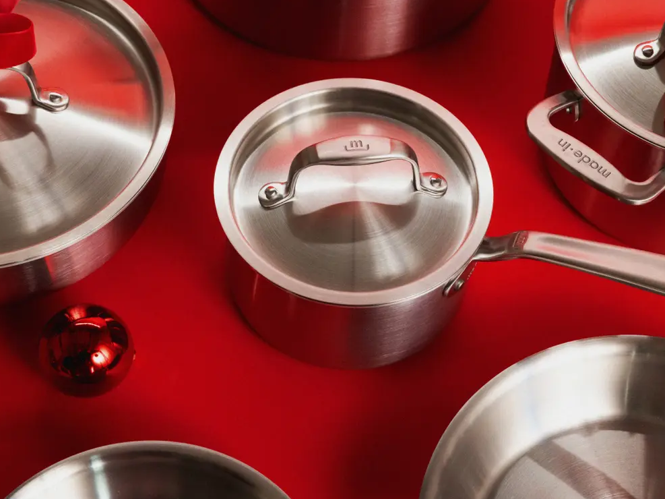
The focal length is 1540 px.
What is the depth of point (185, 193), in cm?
114.4
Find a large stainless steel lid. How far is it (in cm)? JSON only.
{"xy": [354, 193], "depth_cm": 101.8}
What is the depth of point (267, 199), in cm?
101.9
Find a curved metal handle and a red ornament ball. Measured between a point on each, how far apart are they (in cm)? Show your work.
Curved metal handle: pixel (350, 158), depth ≈ 96.5 cm
Red ornament ball: pixel (86, 350), depth ≈ 102.2 cm
Gap across the image ≈ 21.4 cm
Depth gap = 102.2 - 96.5 = 5.7 cm
Total distance = √(gap across the image² + depth gap²) = √(21.4² + 5.7²) = 22.1 cm
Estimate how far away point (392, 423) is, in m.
1.038
